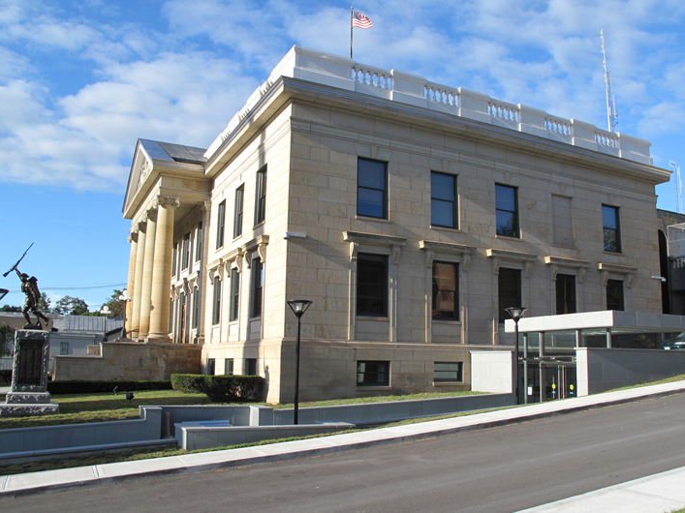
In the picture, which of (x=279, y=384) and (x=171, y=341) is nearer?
(x=279, y=384)

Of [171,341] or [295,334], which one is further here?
[171,341]

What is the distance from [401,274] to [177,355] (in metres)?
14.8

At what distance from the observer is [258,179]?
27.9m

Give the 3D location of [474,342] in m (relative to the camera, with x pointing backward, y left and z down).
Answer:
(-26.31, -5.76, 3.75)

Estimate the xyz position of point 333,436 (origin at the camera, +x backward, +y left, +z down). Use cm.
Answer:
(-1471, 21, 438)

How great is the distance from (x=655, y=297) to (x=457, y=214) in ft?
43.6

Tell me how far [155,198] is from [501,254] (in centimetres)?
2133

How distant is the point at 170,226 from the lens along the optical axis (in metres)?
35.5

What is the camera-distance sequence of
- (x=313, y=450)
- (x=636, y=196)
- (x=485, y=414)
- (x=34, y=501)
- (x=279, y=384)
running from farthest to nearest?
1. (x=636, y=196)
2. (x=279, y=384)
3. (x=485, y=414)
4. (x=313, y=450)
5. (x=34, y=501)

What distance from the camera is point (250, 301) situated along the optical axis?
26.9m

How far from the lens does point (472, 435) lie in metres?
14.1

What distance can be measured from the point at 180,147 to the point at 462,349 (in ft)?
84.9

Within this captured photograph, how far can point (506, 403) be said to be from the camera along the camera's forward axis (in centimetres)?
2234

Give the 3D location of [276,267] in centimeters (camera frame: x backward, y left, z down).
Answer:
(-2415, 264, 44)

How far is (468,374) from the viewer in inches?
1015

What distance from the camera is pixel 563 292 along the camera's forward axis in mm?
29274

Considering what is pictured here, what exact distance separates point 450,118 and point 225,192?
13.1 meters

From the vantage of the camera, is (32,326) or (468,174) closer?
(32,326)

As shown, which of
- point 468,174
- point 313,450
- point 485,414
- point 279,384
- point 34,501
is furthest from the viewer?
point 468,174

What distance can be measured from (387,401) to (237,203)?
14231 mm

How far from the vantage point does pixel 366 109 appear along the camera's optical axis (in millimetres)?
25039

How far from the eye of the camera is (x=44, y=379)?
21523 millimetres
